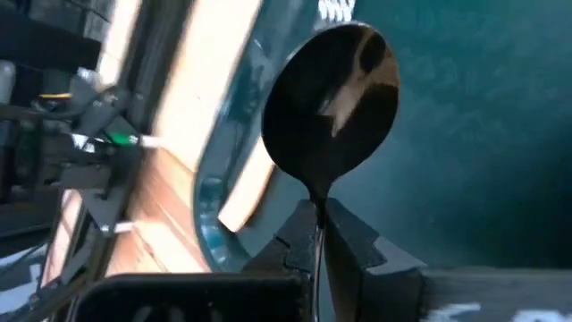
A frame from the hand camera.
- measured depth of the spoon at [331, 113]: 3.8in
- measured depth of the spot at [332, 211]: 3.6in
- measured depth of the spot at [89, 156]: 11.6in
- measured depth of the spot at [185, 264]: 10.6in
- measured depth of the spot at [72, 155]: 11.1in
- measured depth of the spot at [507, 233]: 5.1in
